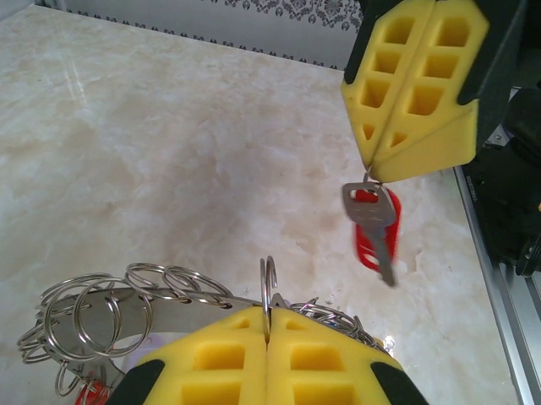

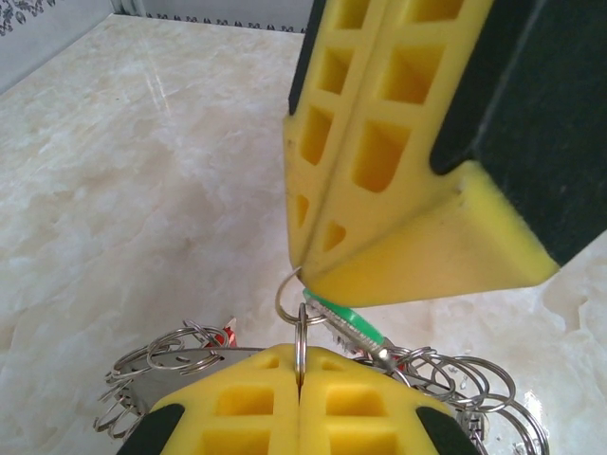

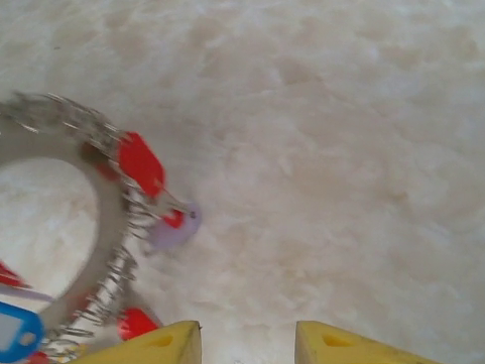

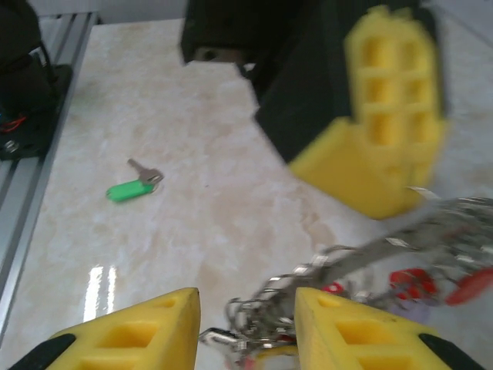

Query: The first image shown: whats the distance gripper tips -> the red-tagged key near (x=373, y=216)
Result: It measures 0.068 meters.
